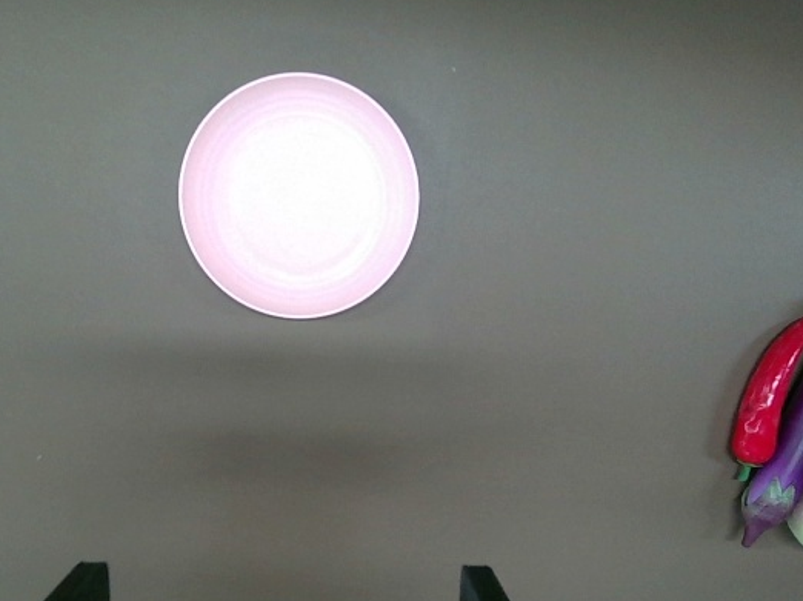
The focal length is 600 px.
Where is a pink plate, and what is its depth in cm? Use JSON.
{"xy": [300, 180], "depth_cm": 50.5}
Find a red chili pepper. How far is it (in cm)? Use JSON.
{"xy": [766, 392], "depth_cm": 53.2}
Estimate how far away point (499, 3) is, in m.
0.494
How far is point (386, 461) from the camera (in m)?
0.551
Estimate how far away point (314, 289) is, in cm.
51.4
